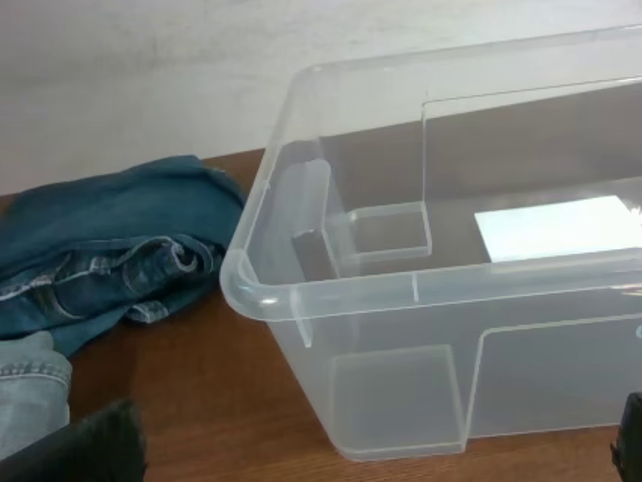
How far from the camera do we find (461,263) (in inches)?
14.47

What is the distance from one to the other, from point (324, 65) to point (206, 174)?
6.15 inches

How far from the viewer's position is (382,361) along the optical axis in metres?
0.21

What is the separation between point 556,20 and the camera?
0.54 meters

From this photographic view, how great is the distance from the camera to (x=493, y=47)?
0.36 m

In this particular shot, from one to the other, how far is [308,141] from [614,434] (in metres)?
0.26

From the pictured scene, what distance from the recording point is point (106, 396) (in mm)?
344

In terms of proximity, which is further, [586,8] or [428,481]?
[586,8]

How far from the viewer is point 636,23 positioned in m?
0.54

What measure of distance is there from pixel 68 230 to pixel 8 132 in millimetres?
294

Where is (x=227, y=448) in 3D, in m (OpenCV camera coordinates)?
(-0.053, 0.119, 0.288)

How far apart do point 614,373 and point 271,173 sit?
193 mm

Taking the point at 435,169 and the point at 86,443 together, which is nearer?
the point at 86,443

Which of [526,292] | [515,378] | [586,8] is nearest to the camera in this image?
[526,292]

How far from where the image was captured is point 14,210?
0.53 meters

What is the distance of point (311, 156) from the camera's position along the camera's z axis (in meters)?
0.35

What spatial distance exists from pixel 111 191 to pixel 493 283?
394 millimetres

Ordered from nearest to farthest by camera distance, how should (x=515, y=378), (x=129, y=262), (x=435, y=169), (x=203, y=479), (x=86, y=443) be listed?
(x=86, y=443) < (x=515, y=378) < (x=203, y=479) < (x=129, y=262) < (x=435, y=169)

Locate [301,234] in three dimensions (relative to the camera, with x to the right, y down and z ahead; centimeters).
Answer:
(-1.0, -0.3, 28.0)

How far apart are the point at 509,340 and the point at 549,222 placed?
22.8 centimetres

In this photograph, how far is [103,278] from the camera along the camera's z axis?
354 millimetres

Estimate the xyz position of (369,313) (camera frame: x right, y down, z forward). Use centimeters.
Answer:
(1.9, 2.7, 18.4)

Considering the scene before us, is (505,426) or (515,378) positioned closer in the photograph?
(515,378)
